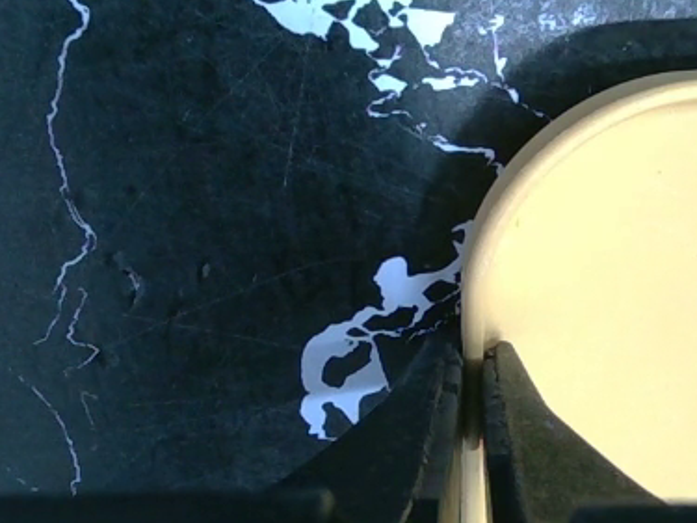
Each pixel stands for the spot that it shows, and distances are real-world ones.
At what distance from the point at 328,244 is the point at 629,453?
79 millimetres

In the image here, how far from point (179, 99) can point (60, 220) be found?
1.06 inches

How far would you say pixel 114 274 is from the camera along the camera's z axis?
0.135 m

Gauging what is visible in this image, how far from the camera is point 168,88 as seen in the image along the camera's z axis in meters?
0.119

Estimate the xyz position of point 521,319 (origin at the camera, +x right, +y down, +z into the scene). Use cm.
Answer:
(3.1, 1.0, 14.1)

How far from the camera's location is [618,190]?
129 mm

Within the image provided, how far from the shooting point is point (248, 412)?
0.153 m

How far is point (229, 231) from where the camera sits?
0.435 feet

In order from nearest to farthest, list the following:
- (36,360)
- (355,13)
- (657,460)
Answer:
(355,13) → (36,360) → (657,460)

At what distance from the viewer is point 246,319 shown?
0.142 meters

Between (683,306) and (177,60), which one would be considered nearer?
(177,60)

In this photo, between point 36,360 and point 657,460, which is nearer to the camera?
point 36,360

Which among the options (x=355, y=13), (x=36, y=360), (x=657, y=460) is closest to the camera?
(x=355, y=13)

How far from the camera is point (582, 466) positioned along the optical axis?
0.084 metres

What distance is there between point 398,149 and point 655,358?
66mm

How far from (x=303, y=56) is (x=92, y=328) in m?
0.058

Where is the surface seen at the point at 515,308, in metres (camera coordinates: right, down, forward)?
(0.030, 0.008, 0.139)

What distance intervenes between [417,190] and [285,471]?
0.066m

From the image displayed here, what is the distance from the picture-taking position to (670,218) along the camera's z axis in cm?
13.3

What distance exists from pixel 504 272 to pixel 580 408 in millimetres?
38

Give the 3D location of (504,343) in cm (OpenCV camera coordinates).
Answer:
(2.8, 1.4, 14.0)

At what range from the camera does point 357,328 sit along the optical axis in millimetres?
145

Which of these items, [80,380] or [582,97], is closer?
[582,97]
